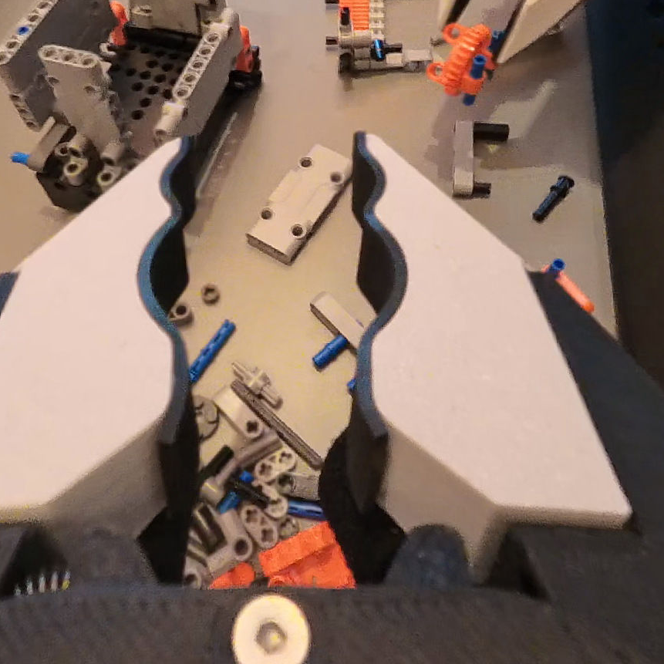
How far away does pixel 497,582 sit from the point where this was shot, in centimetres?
About 7.3 cm.
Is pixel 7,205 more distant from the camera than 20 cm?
Yes.
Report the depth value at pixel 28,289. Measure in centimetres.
About 8.6 cm.
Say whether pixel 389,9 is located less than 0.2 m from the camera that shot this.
No.
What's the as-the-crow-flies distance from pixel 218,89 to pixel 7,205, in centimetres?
About 11.6 cm.
